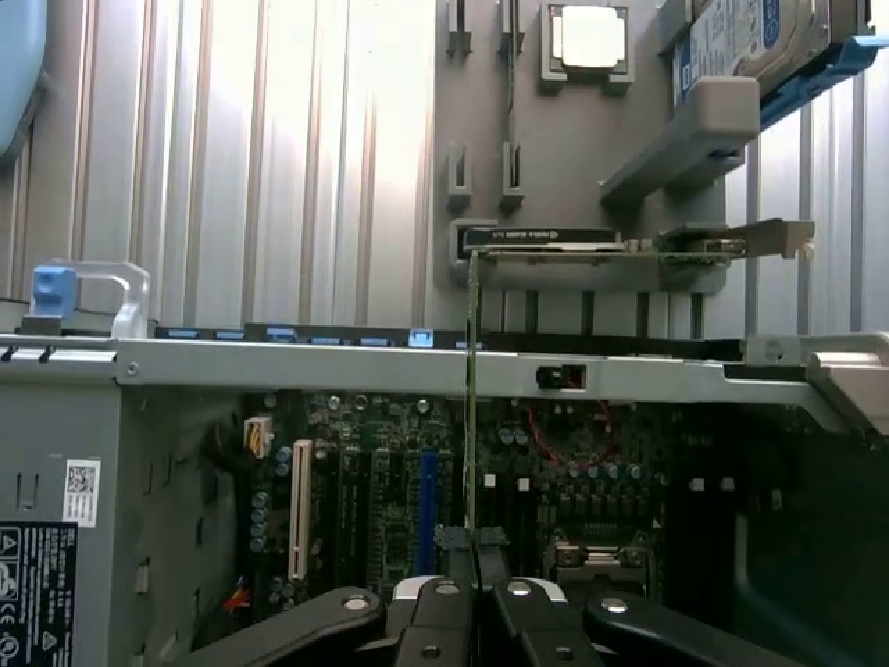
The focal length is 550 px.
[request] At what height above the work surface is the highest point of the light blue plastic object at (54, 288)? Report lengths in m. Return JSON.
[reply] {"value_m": 0.152}
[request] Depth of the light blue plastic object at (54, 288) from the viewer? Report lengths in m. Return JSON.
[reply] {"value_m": 0.217}
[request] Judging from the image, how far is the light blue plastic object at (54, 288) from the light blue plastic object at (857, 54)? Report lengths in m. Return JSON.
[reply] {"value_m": 0.350}
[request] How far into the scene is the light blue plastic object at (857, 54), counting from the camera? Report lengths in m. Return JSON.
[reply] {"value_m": 0.234}
